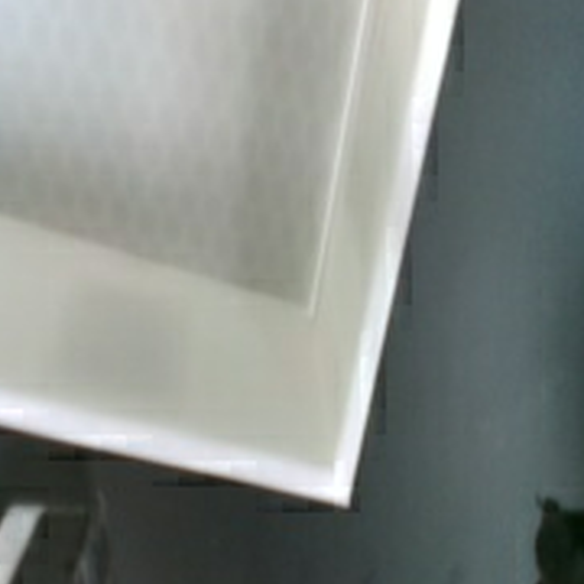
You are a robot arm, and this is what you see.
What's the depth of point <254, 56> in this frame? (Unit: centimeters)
Depth: 12.3 cm.
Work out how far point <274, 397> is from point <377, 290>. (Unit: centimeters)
I get 3.3 cm.
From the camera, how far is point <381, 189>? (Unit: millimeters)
It's roughly 98 mm from the lens.
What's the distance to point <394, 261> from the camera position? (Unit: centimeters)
Close to 9.7 cm.
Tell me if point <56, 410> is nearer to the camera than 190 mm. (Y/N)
Y.
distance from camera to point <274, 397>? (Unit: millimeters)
120 mm, roughly.
